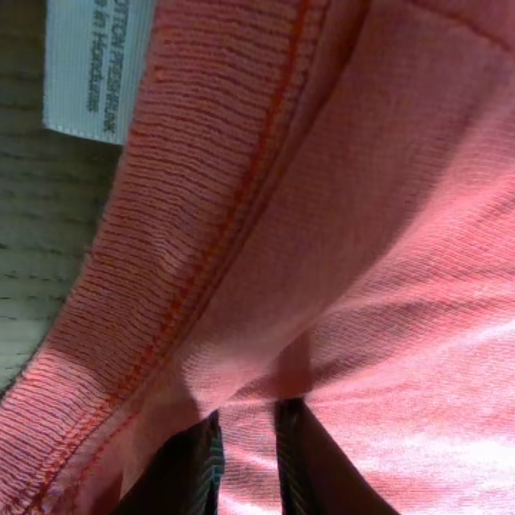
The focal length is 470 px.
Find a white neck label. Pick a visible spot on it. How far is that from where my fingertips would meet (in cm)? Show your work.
Where the fingertips would meet: pixel (243, 422), depth ≈ 9.5 cm
White neck label: pixel (80, 65), depth ≈ 5.4 cm
Ahead = object depth - fingertip depth = 5.4 - 9.5 = -4.1 cm
Right of the fingertips ≈ -1.9 cm
Down from the fingertips ≈ -5.6 cm
Straight-line distance = √(ahead² + right² + down²) = √((-4.1)² + (-1.9)² + (-5.6)²) = 7.2 cm
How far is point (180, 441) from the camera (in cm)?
7.3
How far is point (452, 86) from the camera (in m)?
0.058
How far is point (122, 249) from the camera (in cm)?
7.0
